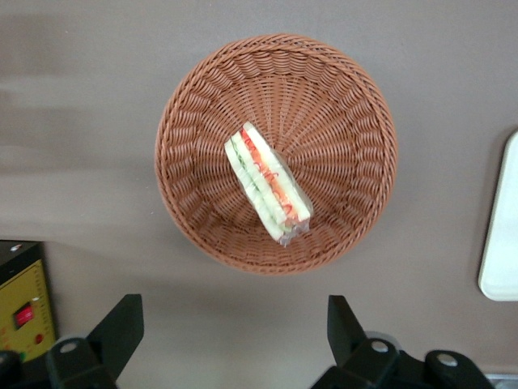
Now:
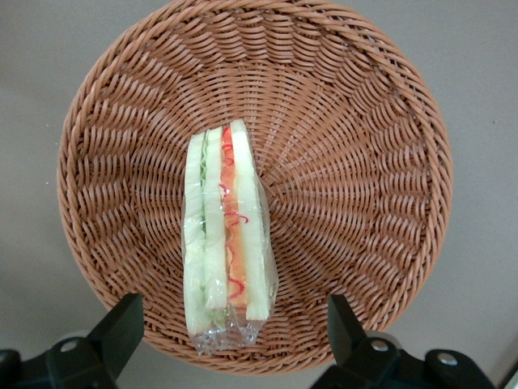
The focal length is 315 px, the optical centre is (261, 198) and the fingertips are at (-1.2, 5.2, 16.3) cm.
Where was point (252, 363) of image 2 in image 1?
[319, 257]
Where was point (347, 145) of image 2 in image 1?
[332, 120]
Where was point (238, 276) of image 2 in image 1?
[286, 202]
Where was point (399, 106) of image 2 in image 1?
[358, 93]
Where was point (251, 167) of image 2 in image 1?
[267, 146]
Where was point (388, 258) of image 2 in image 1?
[365, 191]
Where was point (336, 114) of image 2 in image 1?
[322, 101]
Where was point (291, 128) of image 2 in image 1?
[295, 113]
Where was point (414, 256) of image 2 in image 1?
[379, 186]
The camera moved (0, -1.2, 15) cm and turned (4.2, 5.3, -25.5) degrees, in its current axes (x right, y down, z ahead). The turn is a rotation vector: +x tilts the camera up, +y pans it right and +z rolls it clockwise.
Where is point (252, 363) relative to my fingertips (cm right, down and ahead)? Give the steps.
In image 1: (319, 257)
Lens distortion: small
Without the rotation = (319, 257) rotated by (-4.2, -5.3, 25.5) degrees = (255, 293)
Shift in y = 293 - 363 = -70 px
Pixels from centre = 293 - 198 = 95 px
Depth = (focal length × move down - pixels from centre × move ahead) / shift = (315 × (-1.2) - 95 × 15) / (-70) = (-378 - 1425) / (-70) = -1803 / (-70) = 25.8 cm
Right of the camera = (x - centre x) × depth / focal length = (252 - 261) × 25.8 / 315 = -0.7 cm
Down from the camera = (y - centre y) × depth / focal length = (363 - 198) × 25.8 / 315 = 13.5 cm
Offset = (right, down, depth) - fingertips = (-0.7, 13.5, 25.8) - (-1.2, 5.2, 16.3) = (0.5, 8.3, 9.5) cm
Between the fingers? no
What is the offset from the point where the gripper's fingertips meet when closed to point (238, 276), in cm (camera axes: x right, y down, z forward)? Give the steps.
In image 1: (286, 202)
Lens distortion: small
Without the rotation = (286, 202) rotated by (-4.2, -5.3, 25.5) degrees = (249, 228)
Shift in y = 228 - 276 = -48 px
Pixels from centre = 228 - 198 = 30 px
Depth = (focal length × move down - pixels from centre × move ahead) / shift = (315 × (-1.2) - 30 × 15) / (-48) = (-378 - 450) / (-48) = -828 / (-48) = 17.2 cm
Right of the camera = (x - centre x) × depth / focal length = (238 - 261) × 17.2 / 315 = -1.3 cm
Down from the camera = (y - centre y) × depth / focal length = (276 - 198) × 17.2 / 315 = 4.3 cm
Offset = (right, down, depth) - fingertips = (-1.3, 4.3, 17.2) - (-1.2, 5.2, 16.3) = (-0.1, -0.9, 0.9) cm
Between the fingers? maybe
